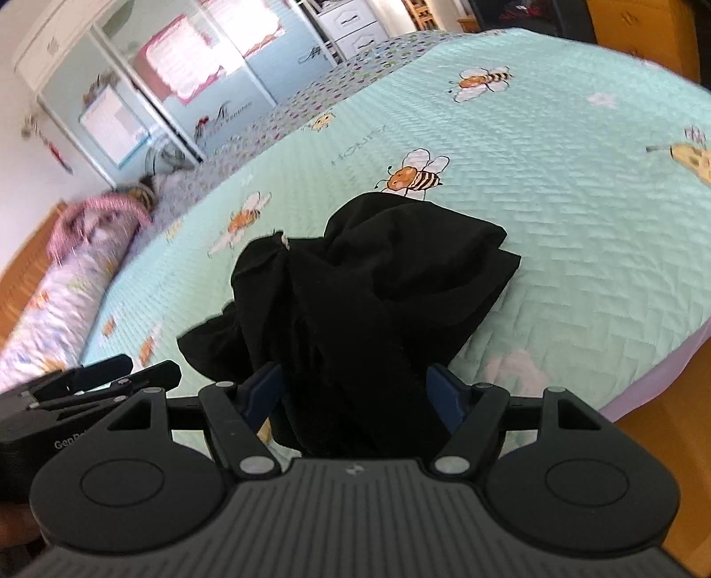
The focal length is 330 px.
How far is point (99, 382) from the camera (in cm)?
18.6
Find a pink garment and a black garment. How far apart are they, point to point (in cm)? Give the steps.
Pink garment: at (92, 207), depth ≈ 110.7 cm
Black garment: at (356, 307), depth ≈ 18.1 cm
Difference in the image plane ≈ 127.7 cm
Depth difference = 110.7 − 18.1 = 92.6 cm
Straight-line distance = √(difference in the image plane² + depth difference²) = √(127.7² + 92.6²) = 157.7 cm
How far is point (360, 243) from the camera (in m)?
0.24
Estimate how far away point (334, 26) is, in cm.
180.6
